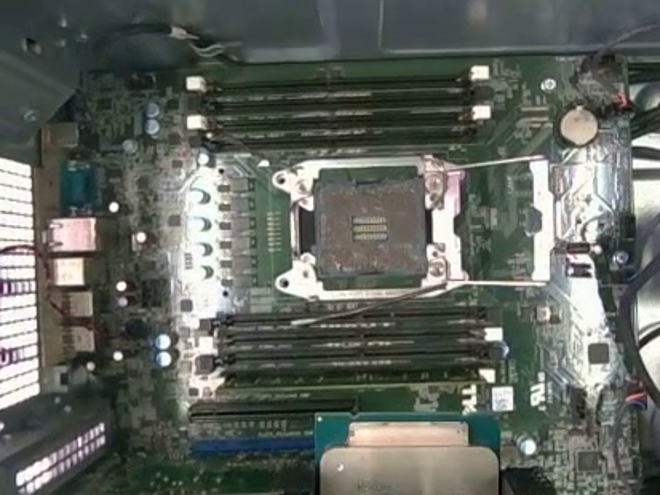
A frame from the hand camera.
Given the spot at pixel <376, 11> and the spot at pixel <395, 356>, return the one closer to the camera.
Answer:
spot at pixel <376, 11>
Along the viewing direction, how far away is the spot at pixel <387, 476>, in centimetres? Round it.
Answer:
14
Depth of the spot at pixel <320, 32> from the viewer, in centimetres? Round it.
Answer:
31
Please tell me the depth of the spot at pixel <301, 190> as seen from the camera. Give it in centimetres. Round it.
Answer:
34
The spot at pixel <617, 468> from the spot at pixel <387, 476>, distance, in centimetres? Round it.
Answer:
24
